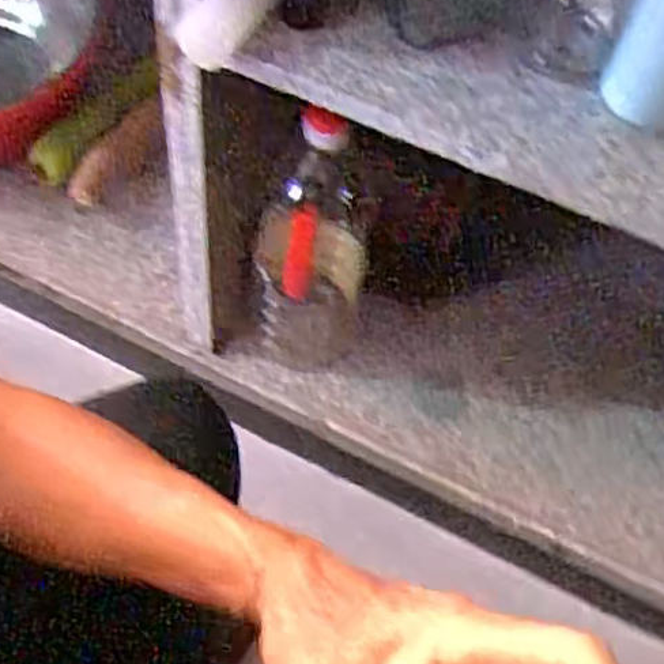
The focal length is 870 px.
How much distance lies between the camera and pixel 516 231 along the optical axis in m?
0.763

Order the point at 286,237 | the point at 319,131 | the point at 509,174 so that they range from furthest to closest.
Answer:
the point at 286,237, the point at 319,131, the point at 509,174

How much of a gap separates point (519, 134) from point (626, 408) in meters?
0.394

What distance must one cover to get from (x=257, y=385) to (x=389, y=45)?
15.08 inches

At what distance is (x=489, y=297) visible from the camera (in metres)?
0.809

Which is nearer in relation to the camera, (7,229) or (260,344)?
(260,344)

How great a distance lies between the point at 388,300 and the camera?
32.13 inches

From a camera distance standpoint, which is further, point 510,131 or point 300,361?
point 300,361

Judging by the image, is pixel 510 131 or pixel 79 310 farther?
pixel 79 310

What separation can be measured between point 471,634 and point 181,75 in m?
0.459

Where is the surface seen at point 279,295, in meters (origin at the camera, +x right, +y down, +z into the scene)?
(-0.049, -0.033, 0.817)

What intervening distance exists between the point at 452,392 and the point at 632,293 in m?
0.183

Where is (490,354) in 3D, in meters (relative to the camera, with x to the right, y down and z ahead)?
(0.150, 0.022, 0.844)

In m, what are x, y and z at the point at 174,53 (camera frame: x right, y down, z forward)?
(-0.105, -0.184, 0.590)

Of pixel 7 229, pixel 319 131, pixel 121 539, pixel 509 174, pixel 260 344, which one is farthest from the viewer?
pixel 7 229

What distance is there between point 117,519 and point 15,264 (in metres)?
0.659

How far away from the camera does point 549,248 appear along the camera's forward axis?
0.771 metres

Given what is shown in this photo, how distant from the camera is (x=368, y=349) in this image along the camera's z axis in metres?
0.846

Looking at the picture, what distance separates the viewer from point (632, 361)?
2.731ft

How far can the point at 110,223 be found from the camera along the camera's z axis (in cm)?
94.3

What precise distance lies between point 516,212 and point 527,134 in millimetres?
196

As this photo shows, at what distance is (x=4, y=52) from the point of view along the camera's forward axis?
107.8 centimetres

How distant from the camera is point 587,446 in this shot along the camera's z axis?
877mm
